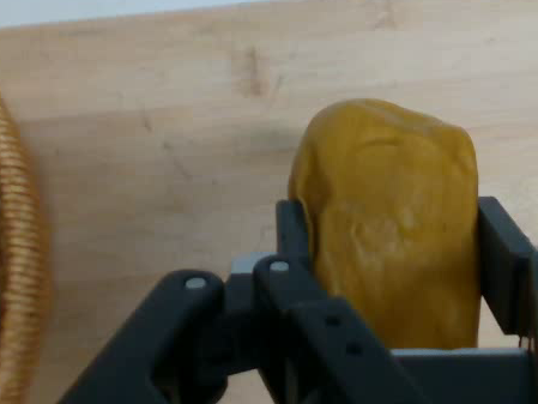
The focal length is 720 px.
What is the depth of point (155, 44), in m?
0.324
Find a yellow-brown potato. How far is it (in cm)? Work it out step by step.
Position in the image: (397, 215)
Endpoints: (307, 225), (478, 222)
Apparent span = sqrt((478 - 307)^2 + (225 - 222)^2) = 171 px
Physical span: about 4.2 cm
Depth = focal length * physical span / apparent span = 720 * 4.2 / 171 = 17.7 cm
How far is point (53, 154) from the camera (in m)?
0.315
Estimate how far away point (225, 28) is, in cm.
32.4
